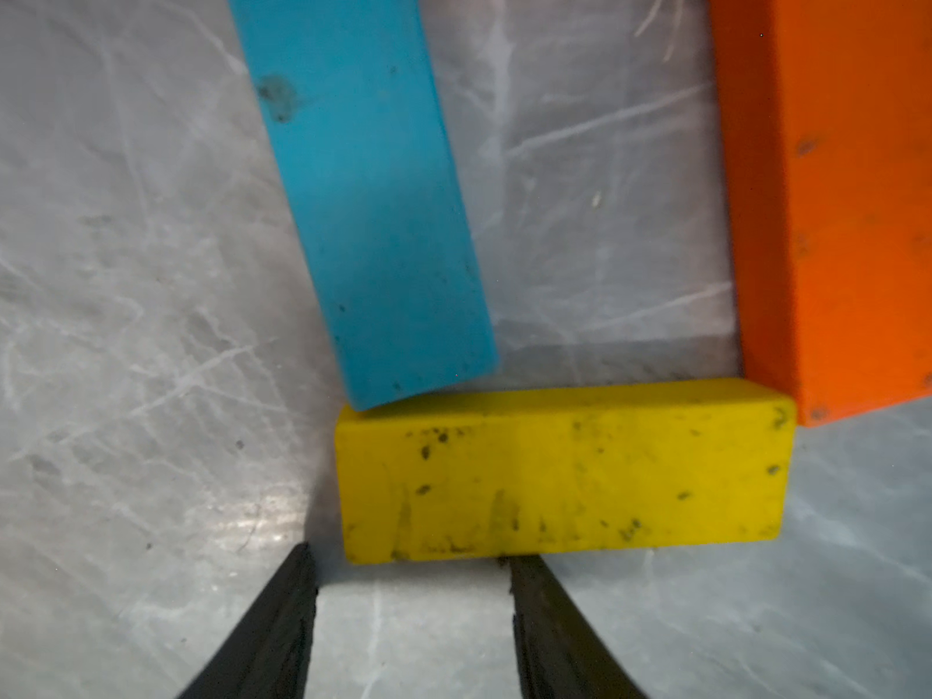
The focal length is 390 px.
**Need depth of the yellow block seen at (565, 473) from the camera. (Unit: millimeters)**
78 mm

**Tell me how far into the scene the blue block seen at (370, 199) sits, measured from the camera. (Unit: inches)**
2.7 in

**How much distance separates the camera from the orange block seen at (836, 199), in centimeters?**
7.1 cm

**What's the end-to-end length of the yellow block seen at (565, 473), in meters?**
0.091 m

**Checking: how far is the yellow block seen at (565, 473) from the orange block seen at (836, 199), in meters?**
0.067 m

